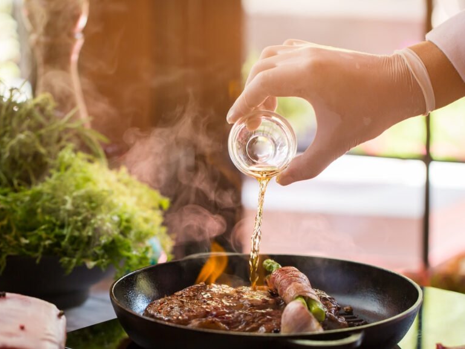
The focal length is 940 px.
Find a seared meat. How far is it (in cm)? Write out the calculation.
Location: (231, 308)
Edge pixels: (148, 306), (343, 318)
Size in the image = √((343 - 148)² + (318 - 306)²) = 195 px
True size ≈ 16.7 cm
Depth = focal length × true size / size in the image = 940 × 16.7 / 195 = 80.5 cm
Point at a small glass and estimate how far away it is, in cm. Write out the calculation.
Location: (262, 144)
Edge pixels: (230, 156), (292, 131)
Size in the image = √((292 - 230)² + (156 - 131)²) = 67 px
True size ≈ 6.4 cm
Depth = focal length × true size / size in the image = 940 × 6.4 / 67 = 89.8 cm
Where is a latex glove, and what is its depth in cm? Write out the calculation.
Location: (332, 97)
Edge pixels: (239, 95), (431, 94)
Size in the image = √((431 - 239)² + (95 - 94)²) = 192 px
True size ≈ 18.4 cm
Depth = focal length × true size / size in the image = 940 × 18.4 / 192 = 90.1 cm
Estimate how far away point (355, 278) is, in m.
0.894
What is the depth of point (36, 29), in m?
1.212
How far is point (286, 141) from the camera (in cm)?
88.7
